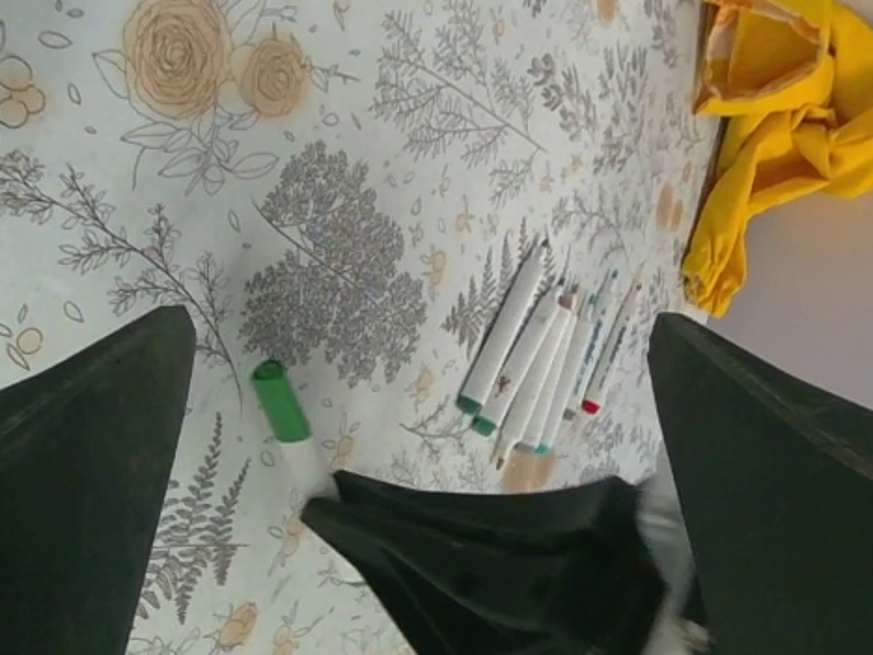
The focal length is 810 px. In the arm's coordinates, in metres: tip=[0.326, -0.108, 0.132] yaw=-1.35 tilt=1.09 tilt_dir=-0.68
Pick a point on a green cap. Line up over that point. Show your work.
Green cap: at (277, 394)
Where the gripper would land: (42, 220)
Gap right in the picture ≈ 0.059 m
Gap up in the picture ≈ -0.072 m
Picture right, in the arm's axes = (cos(yaw), sin(yaw)) = (cos(-1.35), sin(-1.35)) = (0.219, -0.976)
Picture up, in the arm's axes = (-sin(yaw), cos(yaw)) = (0.976, 0.219)
Move = gap right * picture right + gap up * picture up = 0.059 * (0.219, -0.976) + (-0.072) * (0.976, 0.219) = (-0.057, -0.073) m
Target = tip + move = (0.326, -0.108) + (-0.057, -0.073) = (0.269, -0.181) m
Distance to move = sqrt((-0.057)^2 + (-0.073)^2) = 0.093 m
Lined up to begin with (within 0.02 m)? 0.093 >= 0.02, so no
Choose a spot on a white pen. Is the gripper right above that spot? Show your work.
White pen: at (528, 277)
Where the gripper would land: (42, 220)
Gap right in the picture ≈ 0.274 m
Gap up in the picture ≈ -0.097 m
Picture right, in the arm's axes = (cos(yaw), sin(yaw)) = (cos(-1.35), sin(-1.35)) = (0.219, -0.976)
Picture up, in the arm's axes = (-sin(yaw), cos(yaw)) = (0.976, 0.219)
Move = gap right * picture right + gap up * picture up = 0.274 * (0.219, -0.976) + (-0.097) * (0.976, 0.219) = (-0.035, -0.289) m
Target = tip + move = (0.326, -0.108) + (-0.035, -0.289) = (0.291, -0.397) m
Distance to move = sqrt((-0.035)^2 + (-0.289)^2) = 0.291 m
Lined up (within 0.02 m)? 0.291 >= 0.02, so no
